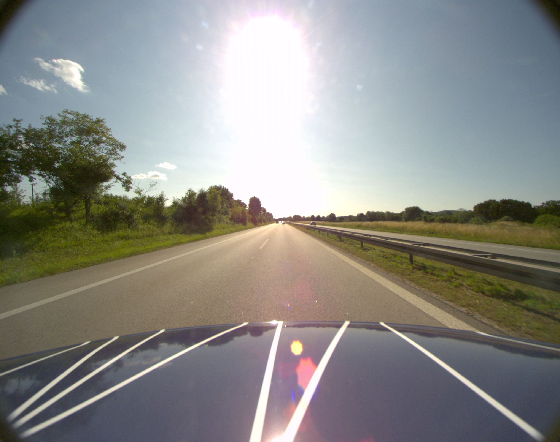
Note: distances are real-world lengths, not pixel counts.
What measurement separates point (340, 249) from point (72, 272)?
1144 centimetres

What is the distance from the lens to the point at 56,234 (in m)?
10.8

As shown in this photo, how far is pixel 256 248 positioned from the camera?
40.5ft

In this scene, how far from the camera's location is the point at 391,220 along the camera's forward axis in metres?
45.4

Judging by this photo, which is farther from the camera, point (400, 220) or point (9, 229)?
point (400, 220)

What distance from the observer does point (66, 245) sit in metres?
10.6

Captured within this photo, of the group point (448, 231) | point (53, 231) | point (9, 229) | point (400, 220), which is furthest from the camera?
point (400, 220)

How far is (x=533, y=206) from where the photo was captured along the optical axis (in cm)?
7783

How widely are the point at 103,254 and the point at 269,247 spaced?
31.1ft

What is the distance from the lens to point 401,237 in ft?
61.9

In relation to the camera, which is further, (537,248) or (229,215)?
(229,215)

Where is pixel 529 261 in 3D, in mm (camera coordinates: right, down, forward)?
(9825, 1525, 7769)

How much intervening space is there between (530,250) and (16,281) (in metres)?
23.2

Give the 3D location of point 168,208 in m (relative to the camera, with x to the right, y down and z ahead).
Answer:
(-13.38, -1.74, 23.46)

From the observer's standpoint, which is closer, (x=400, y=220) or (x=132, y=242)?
(x=132, y=242)

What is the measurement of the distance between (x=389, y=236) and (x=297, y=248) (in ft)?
45.7

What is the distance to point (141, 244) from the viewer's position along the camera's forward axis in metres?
14.9

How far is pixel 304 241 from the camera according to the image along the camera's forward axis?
15.1 metres

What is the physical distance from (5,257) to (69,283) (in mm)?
5681

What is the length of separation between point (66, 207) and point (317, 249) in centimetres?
1506

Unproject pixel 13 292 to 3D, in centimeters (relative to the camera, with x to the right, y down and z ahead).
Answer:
(-708, 183, 520)

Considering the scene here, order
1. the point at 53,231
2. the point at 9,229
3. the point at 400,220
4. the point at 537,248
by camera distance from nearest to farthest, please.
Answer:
the point at 9,229
the point at 53,231
the point at 537,248
the point at 400,220

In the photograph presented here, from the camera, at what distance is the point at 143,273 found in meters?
6.82
